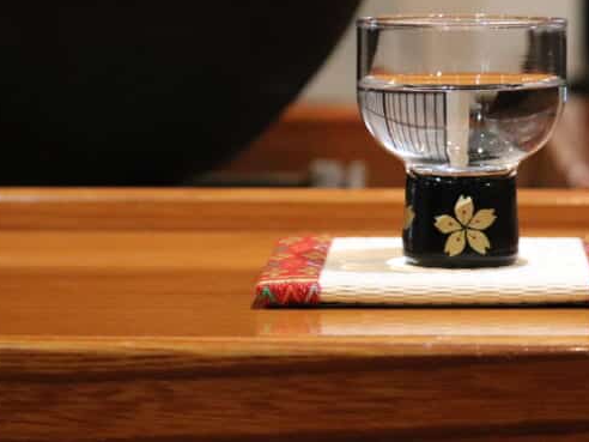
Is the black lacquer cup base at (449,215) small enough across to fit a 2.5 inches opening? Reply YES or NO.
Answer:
YES
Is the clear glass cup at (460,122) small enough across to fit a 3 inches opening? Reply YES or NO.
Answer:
YES
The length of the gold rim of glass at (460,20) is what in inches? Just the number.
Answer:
2.3
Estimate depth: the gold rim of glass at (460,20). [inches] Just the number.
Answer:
30.0
